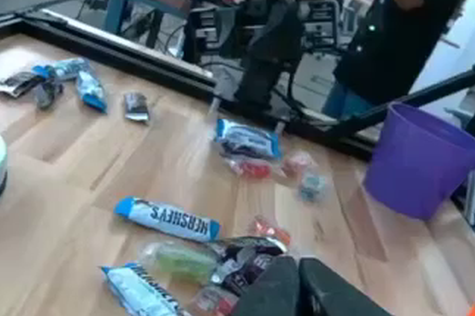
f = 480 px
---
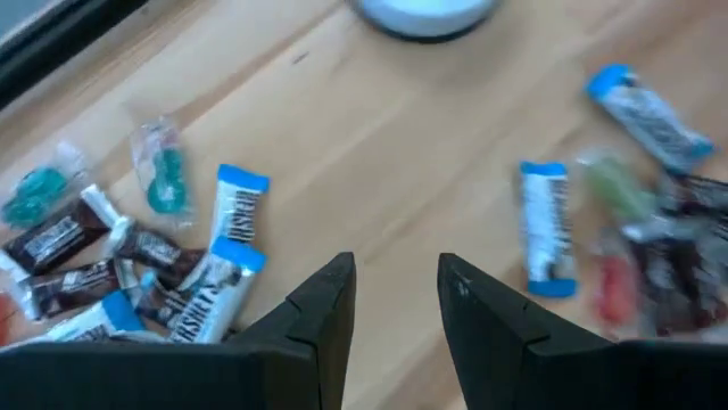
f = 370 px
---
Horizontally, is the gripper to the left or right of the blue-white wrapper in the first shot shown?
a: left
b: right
b
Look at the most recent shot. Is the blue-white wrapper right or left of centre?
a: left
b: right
b
